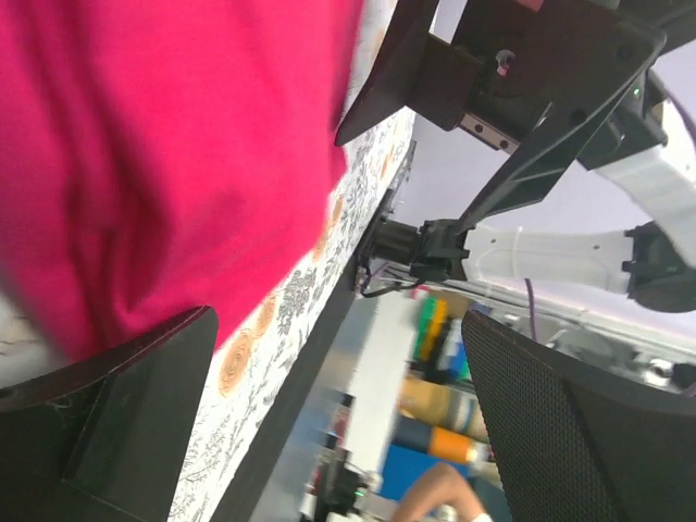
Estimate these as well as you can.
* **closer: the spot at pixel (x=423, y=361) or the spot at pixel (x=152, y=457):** the spot at pixel (x=152, y=457)
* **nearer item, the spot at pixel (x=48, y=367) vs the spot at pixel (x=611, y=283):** the spot at pixel (x=48, y=367)
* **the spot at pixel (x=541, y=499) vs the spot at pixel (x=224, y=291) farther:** the spot at pixel (x=224, y=291)
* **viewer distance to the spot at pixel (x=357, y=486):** 43.2 in
